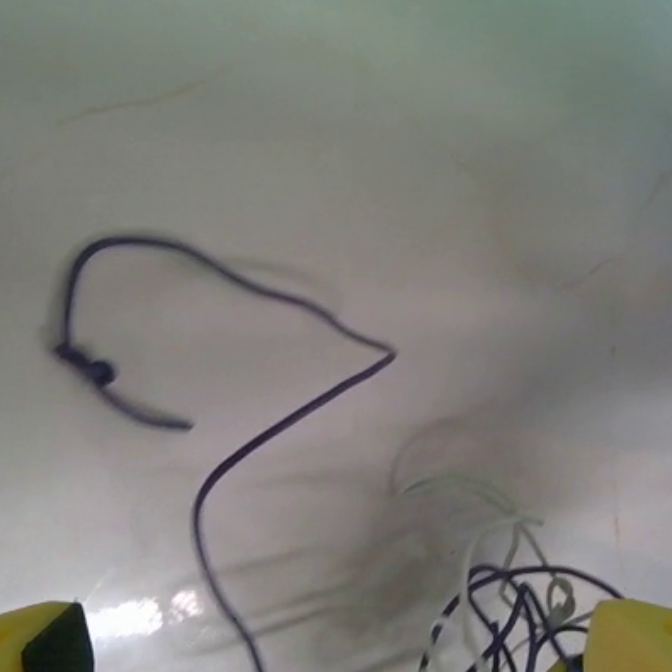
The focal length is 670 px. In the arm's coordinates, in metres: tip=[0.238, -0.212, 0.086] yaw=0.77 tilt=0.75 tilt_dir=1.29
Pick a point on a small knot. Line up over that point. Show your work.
Small knot: at (96, 370)
Where the gripper would land: (137, 520)
Gap right in the picture ≈ -0.008 m
Gap up in the picture ≈ 0.034 m
Picture right, in the arm's axes = (cos(yaw), sin(yaw)) = (cos(0.77), sin(0.77)) = (0.718, 0.696)
Picture up, in the arm's axes = (-sin(yaw), cos(yaw)) = (-0.696, 0.718)
Move = gap right × picture right + gap up × picture up = -0.008 × (0.718, 0.696) + 0.034 × (-0.696, 0.718) = (-0.029, 0.019) m
Goal = tip + move = (0.238, -0.212) + (-0.029, 0.019) = (0.209, -0.193) m
Length of the move = √((-0.029)² + 0.019²) = 0.035 m
Lined up already (within 0.02 m)? 0.035 ≥ 0.02, so no
